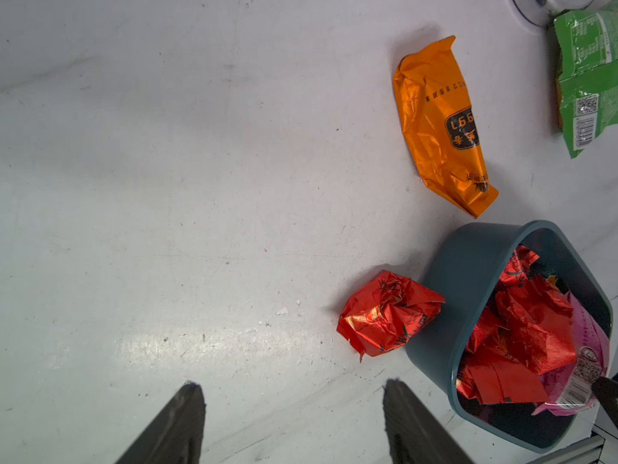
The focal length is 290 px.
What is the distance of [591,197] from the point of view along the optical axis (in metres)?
0.42

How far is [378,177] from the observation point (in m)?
0.24

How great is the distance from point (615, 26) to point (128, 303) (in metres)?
0.44

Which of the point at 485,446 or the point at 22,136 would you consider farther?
the point at 485,446

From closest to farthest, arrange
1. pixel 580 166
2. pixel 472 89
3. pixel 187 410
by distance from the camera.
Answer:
pixel 187 410 < pixel 472 89 < pixel 580 166

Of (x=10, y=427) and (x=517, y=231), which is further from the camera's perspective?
(x=517, y=231)

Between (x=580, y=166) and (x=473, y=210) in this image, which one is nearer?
(x=473, y=210)

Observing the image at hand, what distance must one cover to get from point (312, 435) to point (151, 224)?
22.4 cm

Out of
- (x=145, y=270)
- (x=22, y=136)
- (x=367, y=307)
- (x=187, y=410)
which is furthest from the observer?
(x=367, y=307)

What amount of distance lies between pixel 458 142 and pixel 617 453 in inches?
29.48

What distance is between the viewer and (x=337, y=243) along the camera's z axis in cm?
23.6

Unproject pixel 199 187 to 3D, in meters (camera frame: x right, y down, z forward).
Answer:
(-0.069, -0.027, 0.175)

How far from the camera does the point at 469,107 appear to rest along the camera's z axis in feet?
0.73

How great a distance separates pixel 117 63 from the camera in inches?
5.59

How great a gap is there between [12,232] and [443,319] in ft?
0.94

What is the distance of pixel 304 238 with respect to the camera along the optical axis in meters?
0.22

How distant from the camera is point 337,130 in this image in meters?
0.22

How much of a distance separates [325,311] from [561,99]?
0.29 meters

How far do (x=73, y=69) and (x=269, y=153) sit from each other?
113mm

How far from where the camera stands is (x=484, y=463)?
43.6 centimetres

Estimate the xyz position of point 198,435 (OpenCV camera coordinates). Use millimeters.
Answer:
(-35, 60, 88)

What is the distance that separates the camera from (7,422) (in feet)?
0.48

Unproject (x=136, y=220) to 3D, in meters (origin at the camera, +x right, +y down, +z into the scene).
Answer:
(-0.102, -0.006, 0.161)
